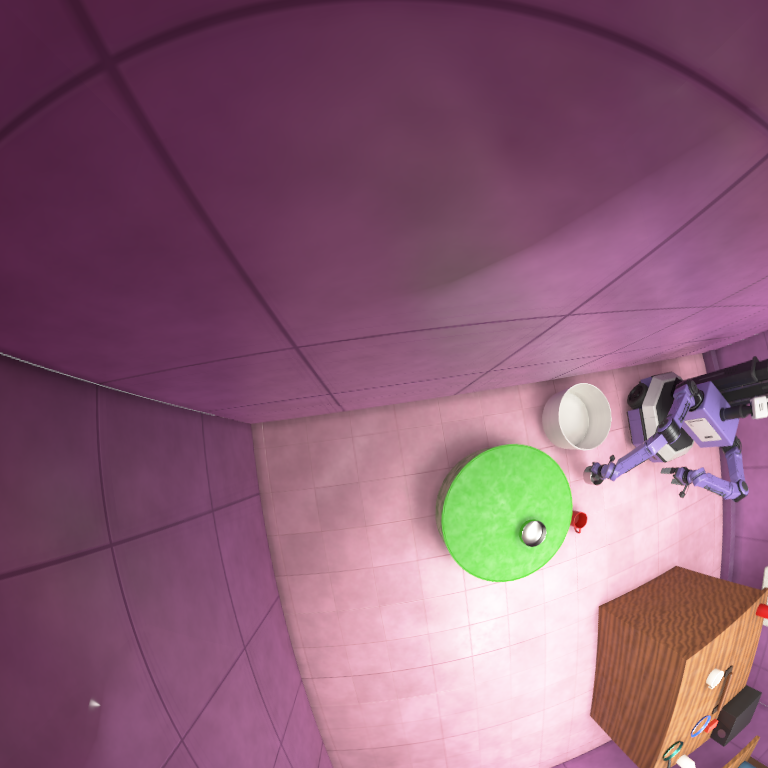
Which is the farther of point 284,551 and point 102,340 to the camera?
point 284,551

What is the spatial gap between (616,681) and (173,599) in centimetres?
228.8

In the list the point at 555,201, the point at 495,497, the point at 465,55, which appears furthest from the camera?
the point at 495,497

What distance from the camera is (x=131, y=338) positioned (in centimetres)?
43.3

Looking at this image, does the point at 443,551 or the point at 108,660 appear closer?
the point at 108,660

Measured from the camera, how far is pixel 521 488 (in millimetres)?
1451

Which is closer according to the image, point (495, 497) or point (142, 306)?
point (142, 306)

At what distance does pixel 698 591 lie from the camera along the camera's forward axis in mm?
1184

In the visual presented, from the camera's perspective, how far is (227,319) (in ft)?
1.480

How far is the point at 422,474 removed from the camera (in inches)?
65.53

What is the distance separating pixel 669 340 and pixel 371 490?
1516 mm

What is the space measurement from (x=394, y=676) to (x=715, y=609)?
1759mm

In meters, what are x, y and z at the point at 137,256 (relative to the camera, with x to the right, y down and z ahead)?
(-0.233, -0.120, 0.263)

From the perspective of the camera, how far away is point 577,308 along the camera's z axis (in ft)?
2.038

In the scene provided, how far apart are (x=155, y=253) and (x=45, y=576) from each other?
0.573 meters

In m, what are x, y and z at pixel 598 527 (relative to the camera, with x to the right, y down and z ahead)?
(1.210, 0.809, 1.629)

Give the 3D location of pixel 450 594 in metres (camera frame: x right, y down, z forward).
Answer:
(0.337, 1.066, 1.553)

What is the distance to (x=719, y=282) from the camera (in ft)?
1.670

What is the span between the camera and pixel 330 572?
1560 mm

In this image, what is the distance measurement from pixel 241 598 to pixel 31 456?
1005 millimetres

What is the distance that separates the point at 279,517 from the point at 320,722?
1344 millimetres

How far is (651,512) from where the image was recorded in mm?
1646

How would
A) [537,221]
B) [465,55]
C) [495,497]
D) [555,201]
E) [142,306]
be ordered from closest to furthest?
1. [465,55]
2. [555,201]
3. [537,221]
4. [142,306]
5. [495,497]
